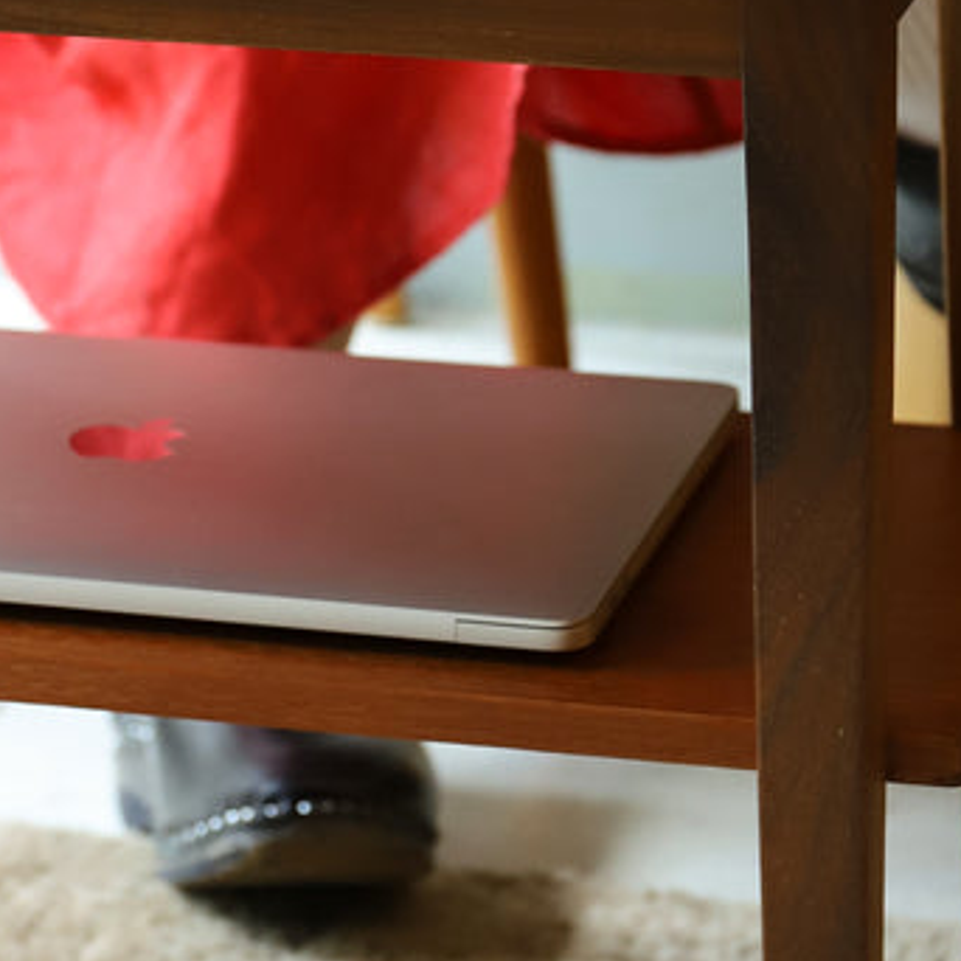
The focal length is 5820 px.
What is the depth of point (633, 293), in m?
2.583
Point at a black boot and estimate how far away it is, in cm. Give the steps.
Position in the image: (273, 805)
Endpoints: (113, 779), (431, 827)
Size in the image = √((431 − 113)² + (827 − 779)²) = 322 px
Actual size ≈ 10.8 cm
Depth = focal length × actual size / size in the image = 5820 × 10.8 / 322 = 195.2 cm
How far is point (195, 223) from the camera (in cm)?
186.2
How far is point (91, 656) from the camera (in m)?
1.520
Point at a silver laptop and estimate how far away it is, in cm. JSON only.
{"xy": [122, 484], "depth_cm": 159.5}
